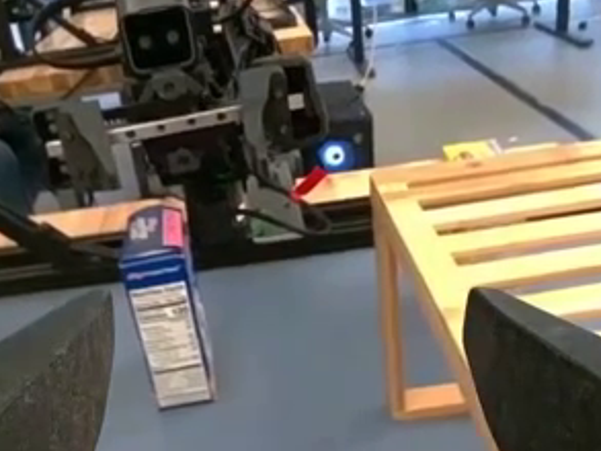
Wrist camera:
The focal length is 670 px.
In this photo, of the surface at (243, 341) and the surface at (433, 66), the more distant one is the surface at (433, 66).
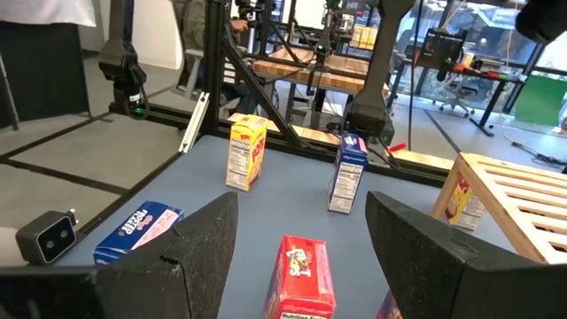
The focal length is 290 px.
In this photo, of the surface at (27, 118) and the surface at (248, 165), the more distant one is the surface at (27, 118).
